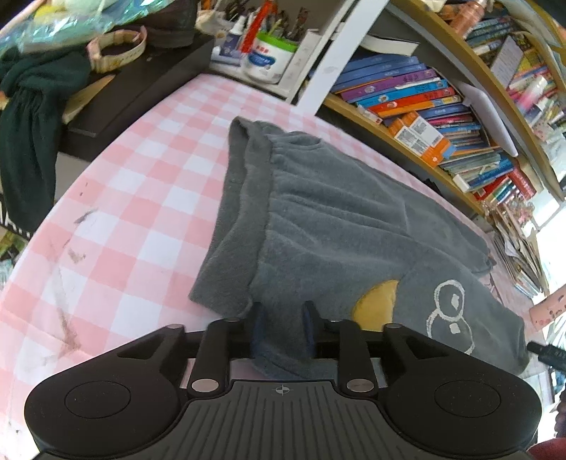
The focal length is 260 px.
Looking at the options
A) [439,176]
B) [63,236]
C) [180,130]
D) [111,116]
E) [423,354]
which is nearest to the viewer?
[423,354]

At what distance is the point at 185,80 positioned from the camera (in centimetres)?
31.7

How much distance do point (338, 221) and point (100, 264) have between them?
0.189 meters

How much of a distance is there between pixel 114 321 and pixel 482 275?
562mm

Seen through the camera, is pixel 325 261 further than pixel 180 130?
No

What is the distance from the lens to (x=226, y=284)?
0.491ft

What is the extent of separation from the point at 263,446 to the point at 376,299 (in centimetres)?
18.0

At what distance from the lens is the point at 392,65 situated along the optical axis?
428 millimetres

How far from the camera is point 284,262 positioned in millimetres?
170

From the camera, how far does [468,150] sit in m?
0.534

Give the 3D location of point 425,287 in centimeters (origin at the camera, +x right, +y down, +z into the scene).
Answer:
(14.5, 4.5, 24.2)

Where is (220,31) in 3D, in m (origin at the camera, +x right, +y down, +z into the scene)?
(-0.140, -0.471, 0.433)

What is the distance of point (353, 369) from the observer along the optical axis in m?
0.067

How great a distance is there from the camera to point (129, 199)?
0.171 meters

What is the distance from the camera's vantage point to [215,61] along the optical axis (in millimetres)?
431

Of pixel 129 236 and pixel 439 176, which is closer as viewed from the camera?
pixel 129 236

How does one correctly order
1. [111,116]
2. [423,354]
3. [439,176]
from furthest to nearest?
[439,176], [111,116], [423,354]

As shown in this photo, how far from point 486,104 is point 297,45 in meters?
0.412

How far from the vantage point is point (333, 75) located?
1.276 ft

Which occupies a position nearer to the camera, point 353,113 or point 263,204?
point 263,204

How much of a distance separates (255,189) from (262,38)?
39.4 centimetres

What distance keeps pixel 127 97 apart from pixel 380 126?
489 mm

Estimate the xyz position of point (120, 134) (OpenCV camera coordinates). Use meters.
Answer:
(-0.166, -0.111, 0.214)
